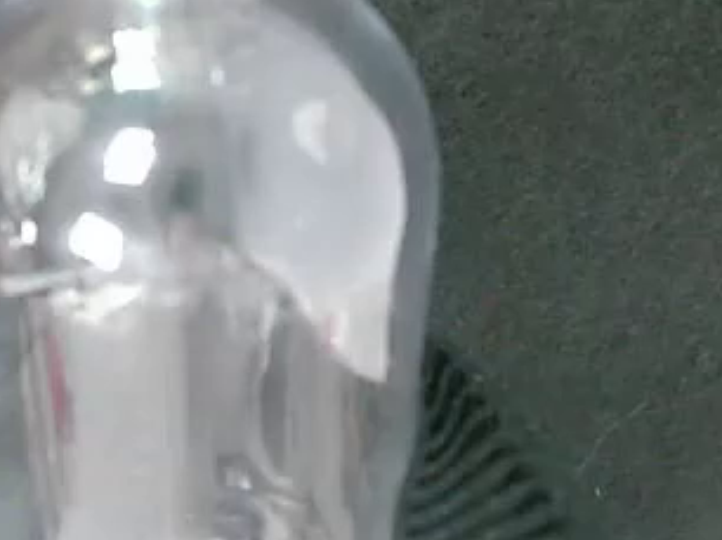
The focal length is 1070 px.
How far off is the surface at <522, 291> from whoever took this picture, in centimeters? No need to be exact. 21 cm.
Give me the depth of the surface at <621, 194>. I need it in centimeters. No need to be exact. 21 cm.
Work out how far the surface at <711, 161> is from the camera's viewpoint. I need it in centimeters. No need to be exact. 21 cm.
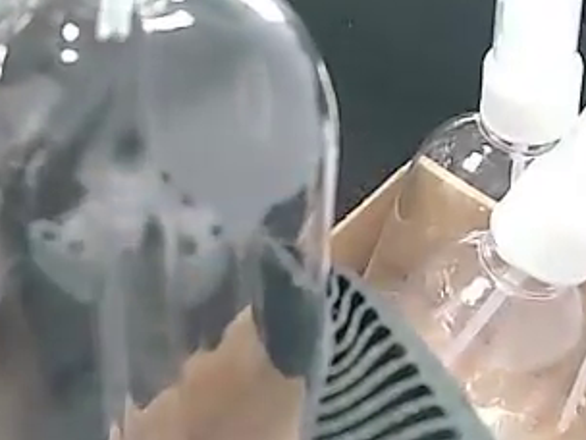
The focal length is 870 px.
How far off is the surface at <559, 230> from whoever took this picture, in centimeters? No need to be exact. 18 cm.
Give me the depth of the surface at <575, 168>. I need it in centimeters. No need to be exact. 18 cm.
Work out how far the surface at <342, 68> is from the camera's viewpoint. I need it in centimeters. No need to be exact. 37 cm.
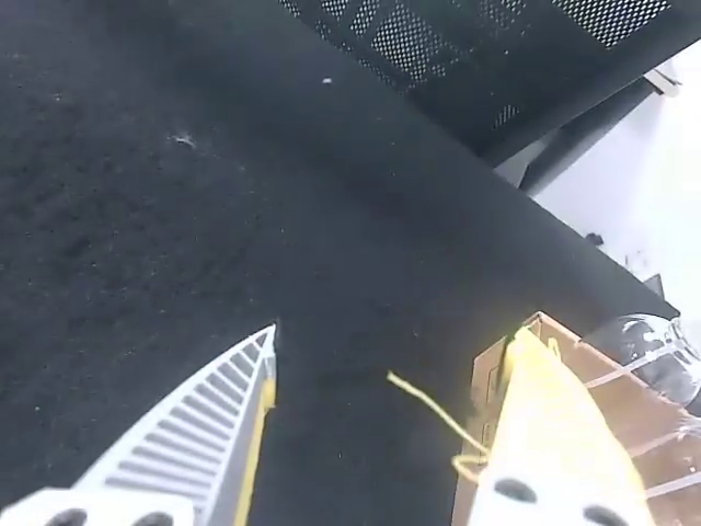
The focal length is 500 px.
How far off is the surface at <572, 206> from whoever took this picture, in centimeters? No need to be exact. 173 cm.
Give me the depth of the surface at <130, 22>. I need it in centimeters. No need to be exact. 31 cm.
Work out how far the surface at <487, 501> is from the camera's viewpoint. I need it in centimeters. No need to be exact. 7 cm.
